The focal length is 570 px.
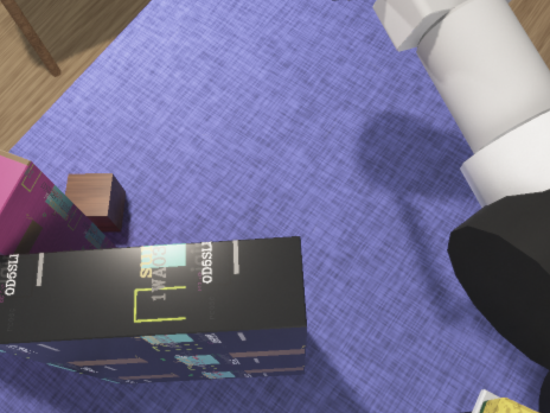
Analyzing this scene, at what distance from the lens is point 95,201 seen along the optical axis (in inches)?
23.56

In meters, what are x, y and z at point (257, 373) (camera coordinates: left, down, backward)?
(0.017, 0.159, -0.536)

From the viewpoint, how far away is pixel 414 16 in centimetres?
32.1

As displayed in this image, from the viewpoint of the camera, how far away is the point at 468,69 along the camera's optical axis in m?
0.316

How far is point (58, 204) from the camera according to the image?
38.4cm

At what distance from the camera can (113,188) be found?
611mm

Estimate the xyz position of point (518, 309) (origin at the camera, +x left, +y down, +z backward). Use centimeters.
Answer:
(-13.0, 5.5, -30.5)

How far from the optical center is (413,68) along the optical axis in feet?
2.301

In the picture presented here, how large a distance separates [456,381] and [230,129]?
0.373 m

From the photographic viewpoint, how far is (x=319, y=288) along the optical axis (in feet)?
1.978

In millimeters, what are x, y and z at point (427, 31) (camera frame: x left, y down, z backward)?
(-87, -100, -331)

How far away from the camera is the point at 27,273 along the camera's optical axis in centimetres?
33.3

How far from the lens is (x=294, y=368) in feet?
1.679
